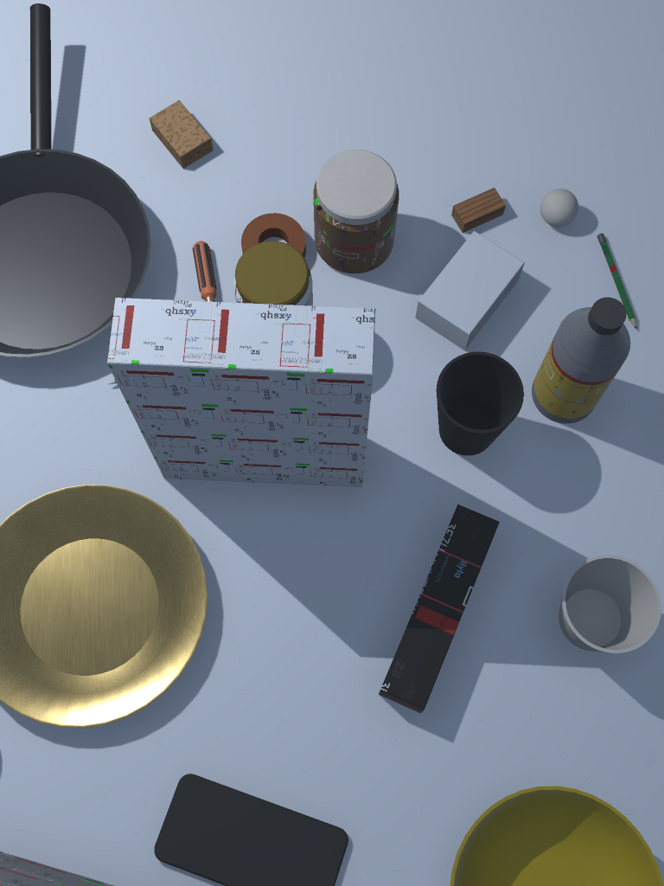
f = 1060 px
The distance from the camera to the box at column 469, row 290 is 108 cm.
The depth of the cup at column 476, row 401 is 106 cm.
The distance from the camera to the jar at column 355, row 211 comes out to 103 cm.
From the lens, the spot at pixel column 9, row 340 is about 110 cm away.
